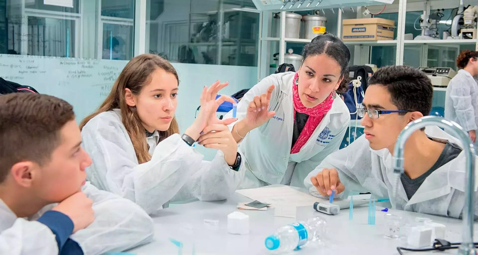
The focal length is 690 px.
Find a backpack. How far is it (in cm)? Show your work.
Location: (352, 96)
Edge pixels: (352, 119), (355, 79)
Apparent span = √((355 - 352)² + (119 - 79)²) = 40 px
Actual span ≈ 23.1 cm
Depth = focal length · actual span / apparent span = 690 · 23.1 / 40 = 398.5 cm
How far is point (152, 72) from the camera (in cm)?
206.7
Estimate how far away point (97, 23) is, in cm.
384.6
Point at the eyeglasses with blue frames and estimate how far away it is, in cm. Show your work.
Location: (376, 112)
Edge pixels: (357, 113), (411, 111)
Apparent span = √((411 - 357)² + (113 - 111)²) = 54 px
Actual span ≈ 15.8 cm
Depth = focal length · actual span / apparent span = 690 · 15.8 / 54 = 201.9 cm
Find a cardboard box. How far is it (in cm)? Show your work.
Location: (367, 29)
Edge pixels: (341, 30), (394, 29)
Apparent span = √((394 - 341)² + (30 - 29)²) = 53 px
Actual span ≈ 33.7 cm
Depth = focal length · actual span / apparent span = 690 · 33.7 / 53 = 438.7 cm
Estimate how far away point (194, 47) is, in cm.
447.4
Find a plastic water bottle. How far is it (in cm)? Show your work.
Location: (297, 235)
Edge pixels: (266, 247), (326, 224)
Apparent span = √((326 - 266)² + (247 - 224)²) = 64 px
Actual span ≈ 16.2 cm
Depth = focal length · actual span / apparent span = 690 · 16.2 / 64 = 174.7 cm
